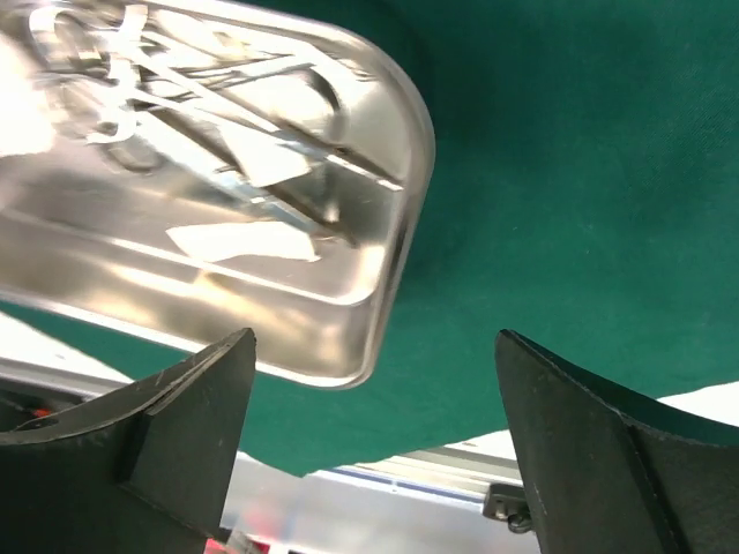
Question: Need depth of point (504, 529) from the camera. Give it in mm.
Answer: roughly 464 mm

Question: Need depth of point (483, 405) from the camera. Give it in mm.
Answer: roughly 283 mm

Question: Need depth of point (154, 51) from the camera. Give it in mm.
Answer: roughly 150 mm

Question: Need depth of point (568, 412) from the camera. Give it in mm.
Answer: roughly 95 mm

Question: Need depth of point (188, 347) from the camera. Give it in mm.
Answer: roughly 227 mm

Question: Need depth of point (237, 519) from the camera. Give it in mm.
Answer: roughly 725 mm

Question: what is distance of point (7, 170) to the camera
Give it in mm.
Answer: roughly 210 mm

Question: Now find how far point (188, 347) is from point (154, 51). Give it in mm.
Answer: roughly 136 mm

